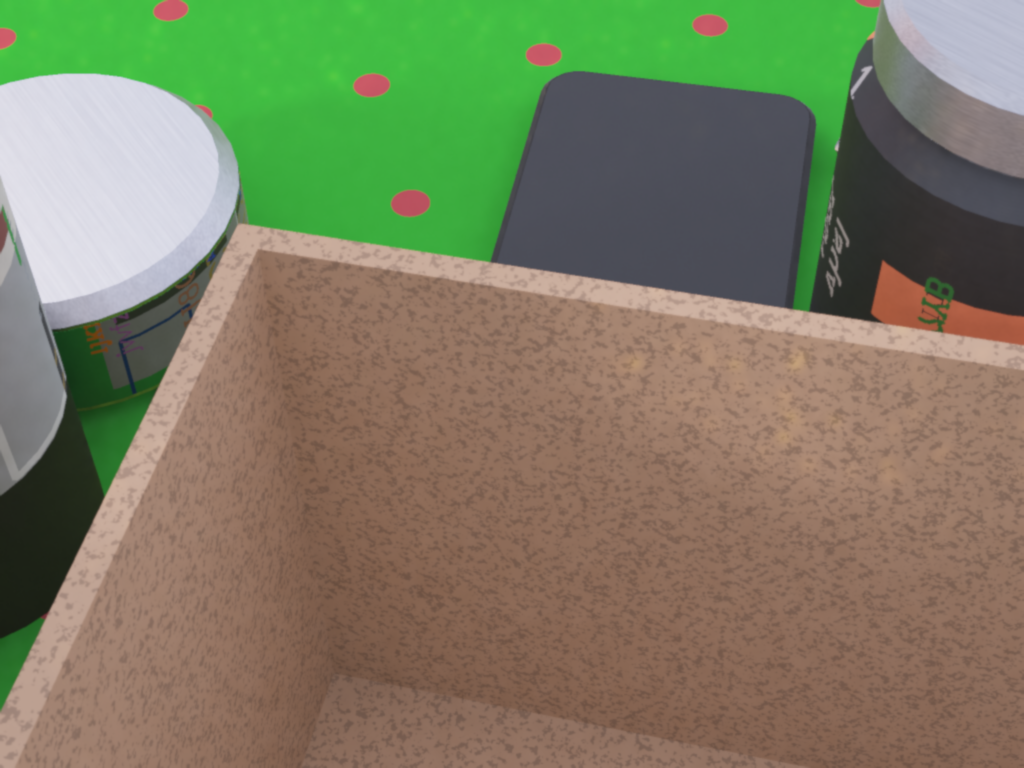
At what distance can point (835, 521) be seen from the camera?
0.256m

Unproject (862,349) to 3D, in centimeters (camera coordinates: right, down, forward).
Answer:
(4.8, -0.5, 22.7)

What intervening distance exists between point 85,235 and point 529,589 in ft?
0.458

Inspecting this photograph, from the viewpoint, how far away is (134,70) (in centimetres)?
45.7

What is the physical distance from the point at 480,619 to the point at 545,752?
34 mm

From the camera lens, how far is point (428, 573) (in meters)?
0.293

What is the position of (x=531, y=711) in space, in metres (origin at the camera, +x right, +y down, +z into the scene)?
(0.004, 0.063, 0.321)

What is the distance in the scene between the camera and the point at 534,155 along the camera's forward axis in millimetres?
419

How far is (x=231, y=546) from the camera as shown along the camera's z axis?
0.250 meters

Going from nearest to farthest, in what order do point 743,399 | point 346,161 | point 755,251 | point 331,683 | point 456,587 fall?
point 743,399 → point 456,587 → point 331,683 → point 755,251 → point 346,161

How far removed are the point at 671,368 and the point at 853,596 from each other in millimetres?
58

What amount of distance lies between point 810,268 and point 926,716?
0.142 m

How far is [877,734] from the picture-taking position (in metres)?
0.299

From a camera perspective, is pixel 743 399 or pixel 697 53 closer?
pixel 743 399

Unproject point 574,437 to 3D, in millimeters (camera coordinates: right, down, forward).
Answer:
(10, 8, 255)

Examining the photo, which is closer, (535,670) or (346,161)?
(535,670)

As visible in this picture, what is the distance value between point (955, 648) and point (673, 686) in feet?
0.176

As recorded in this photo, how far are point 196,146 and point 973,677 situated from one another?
21.0cm

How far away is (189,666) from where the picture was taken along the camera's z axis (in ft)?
0.788

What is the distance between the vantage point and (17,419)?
306mm

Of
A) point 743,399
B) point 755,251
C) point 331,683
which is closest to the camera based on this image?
point 743,399

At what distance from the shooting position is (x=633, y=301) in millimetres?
232
